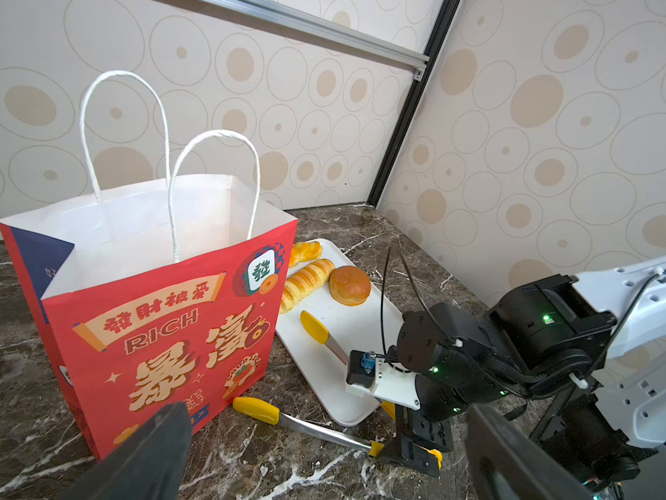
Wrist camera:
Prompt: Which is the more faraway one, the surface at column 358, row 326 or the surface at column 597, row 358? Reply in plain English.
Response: Between the surface at column 597, row 358 and the surface at column 358, row 326, the one that lies farther from the camera is the surface at column 358, row 326.

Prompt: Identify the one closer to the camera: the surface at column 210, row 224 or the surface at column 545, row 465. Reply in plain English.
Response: The surface at column 210, row 224 and the surface at column 545, row 465 differ in depth, and the closer of them is the surface at column 545, row 465.

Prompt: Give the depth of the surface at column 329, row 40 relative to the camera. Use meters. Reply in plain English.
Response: Looking through the camera, the surface at column 329, row 40 is about 0.673 meters away.

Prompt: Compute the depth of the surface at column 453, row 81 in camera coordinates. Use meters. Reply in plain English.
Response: Measured from the camera, the surface at column 453, row 81 is 0.826 meters away.

